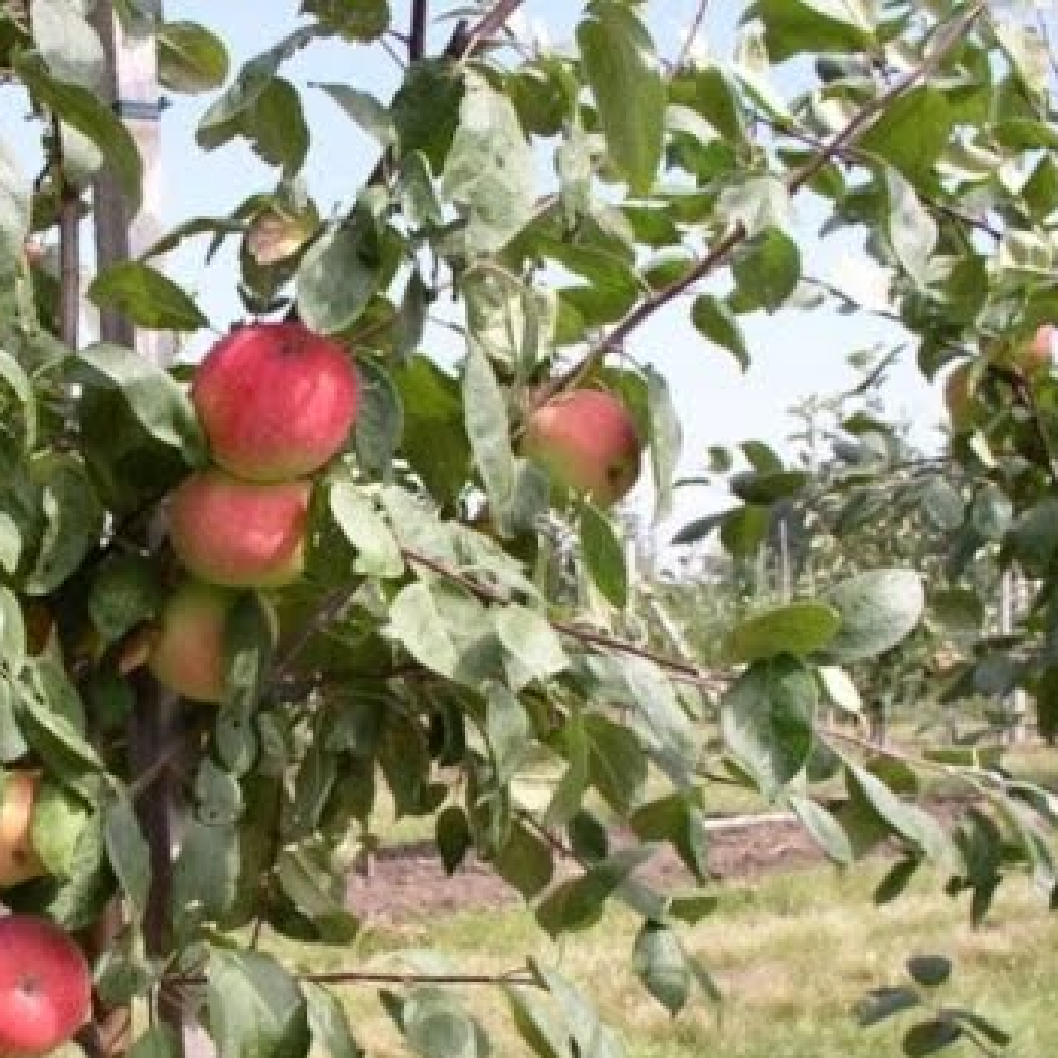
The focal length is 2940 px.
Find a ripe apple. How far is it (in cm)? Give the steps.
Position in the image: (275, 402)
Endpoints: (199, 421), (357, 381)
Size in the image = √((357 - 199)² + (421 - 381)²) = 163 px
Physical size ≈ 7.4 cm
Depth = focal length · physical size / size in the image = 2940 · 7.4 / 163 = 133.5 cm
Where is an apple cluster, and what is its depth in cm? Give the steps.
Position in the image: (247, 487)
Endpoints: (180, 694), (302, 326)
Size in the image = √((302 - 180)² + (694 - 326)²) = 388 px
Physical size ≈ 17.9 cm
Depth = focal length · physical size / size in the image = 2940 · 17.9 / 388 = 135.6 cm
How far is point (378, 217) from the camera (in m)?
1.286
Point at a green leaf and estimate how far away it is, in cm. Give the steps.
Position in the image: (490, 168)
Endpoints: (475, 68), (497, 250)
Size in the image = √((497 - 475)² + (250 - 68)²) = 183 px
Physical size ≈ 8.0 cm
Depth = focal length · physical size / size in the image = 2940 · 8.0 / 183 = 128.5 cm
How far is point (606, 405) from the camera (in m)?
1.470
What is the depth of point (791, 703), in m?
1.351
